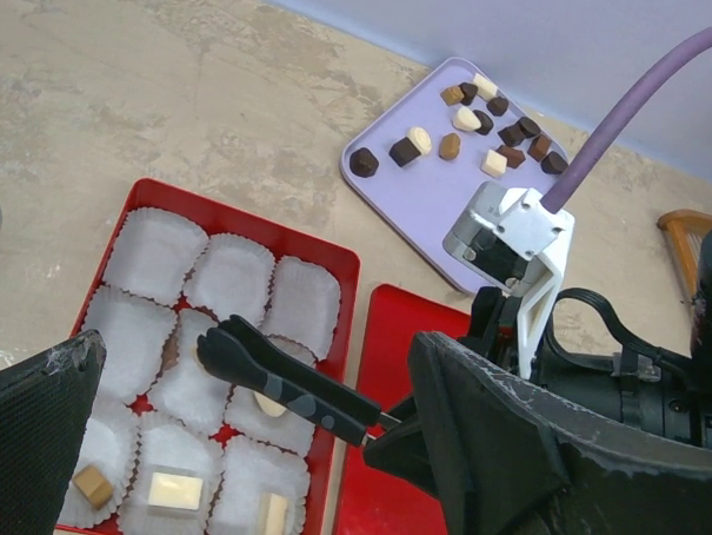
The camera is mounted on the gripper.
Suppose the red box at column 218, row 217 gets nudged to the left in the picture; would it end up more centred? No
Sorting the image centre and the red box at column 218, row 217 by x ascending, which comes first, the centre or the object? The object
